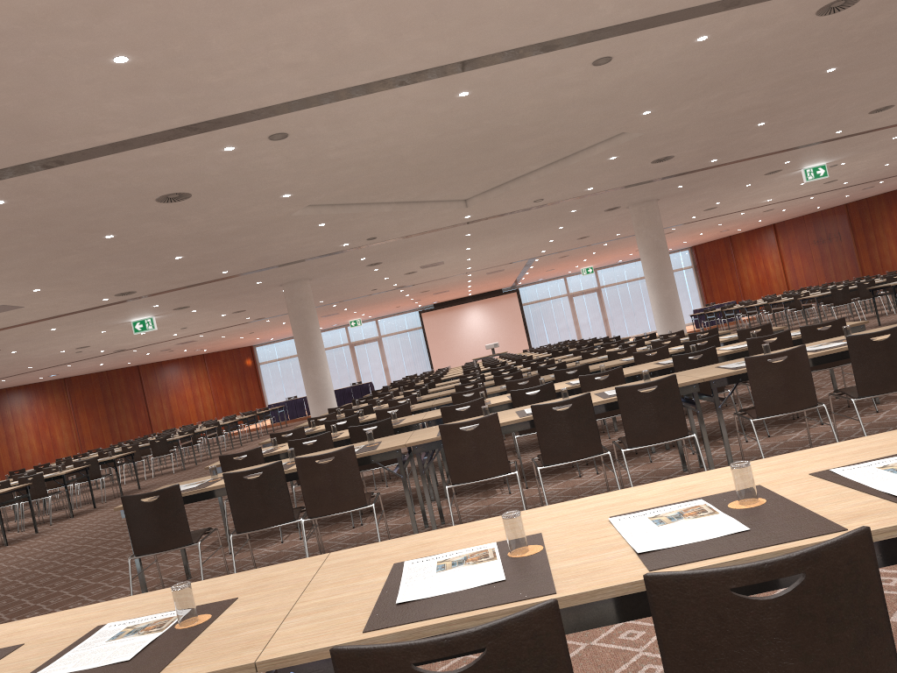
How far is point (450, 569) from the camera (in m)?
2.153
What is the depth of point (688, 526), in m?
2.121
